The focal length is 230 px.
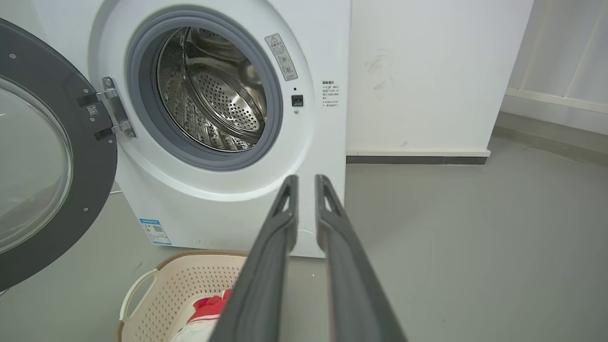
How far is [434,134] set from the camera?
3.403 feet

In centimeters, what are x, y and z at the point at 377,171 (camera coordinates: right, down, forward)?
(35.7, 1.1, 109.9)

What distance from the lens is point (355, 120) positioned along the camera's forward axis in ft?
3.442

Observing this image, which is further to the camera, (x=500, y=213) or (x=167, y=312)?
(x=500, y=213)

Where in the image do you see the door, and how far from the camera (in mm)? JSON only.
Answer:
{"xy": [47, 161], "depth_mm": 413}

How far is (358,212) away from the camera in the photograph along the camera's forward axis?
0.880 metres

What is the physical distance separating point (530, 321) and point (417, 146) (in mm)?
727

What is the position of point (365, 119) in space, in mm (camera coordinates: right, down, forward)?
(283, -218, 1047)

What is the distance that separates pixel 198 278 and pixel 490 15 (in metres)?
1.253

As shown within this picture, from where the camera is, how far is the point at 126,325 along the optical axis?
44.0cm

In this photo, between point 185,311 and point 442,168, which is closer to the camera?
point 185,311

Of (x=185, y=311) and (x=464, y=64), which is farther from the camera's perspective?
(x=464, y=64)

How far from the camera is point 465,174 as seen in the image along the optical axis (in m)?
1.026

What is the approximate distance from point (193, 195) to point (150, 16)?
0.403 m

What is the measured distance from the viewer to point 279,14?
14.81 inches

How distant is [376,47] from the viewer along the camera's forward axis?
0.891 meters

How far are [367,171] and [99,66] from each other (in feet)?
3.253

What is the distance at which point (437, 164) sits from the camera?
1.107 metres
